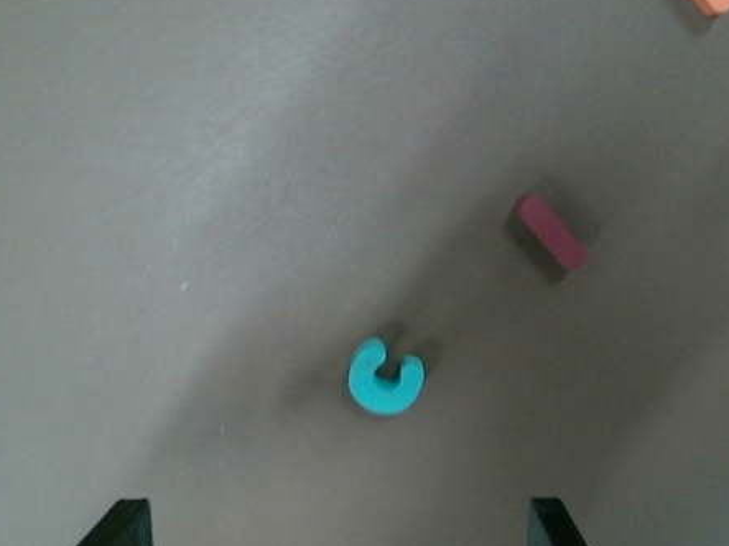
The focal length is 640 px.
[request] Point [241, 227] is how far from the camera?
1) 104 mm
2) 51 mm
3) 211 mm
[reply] 3
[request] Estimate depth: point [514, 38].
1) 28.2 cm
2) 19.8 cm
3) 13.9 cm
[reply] 2
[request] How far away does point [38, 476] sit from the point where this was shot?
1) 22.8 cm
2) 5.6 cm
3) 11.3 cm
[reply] 1
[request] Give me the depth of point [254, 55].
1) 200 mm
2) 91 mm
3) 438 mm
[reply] 1
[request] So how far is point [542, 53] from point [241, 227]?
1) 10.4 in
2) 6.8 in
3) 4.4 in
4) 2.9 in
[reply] 3
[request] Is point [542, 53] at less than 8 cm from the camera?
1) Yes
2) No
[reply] 2
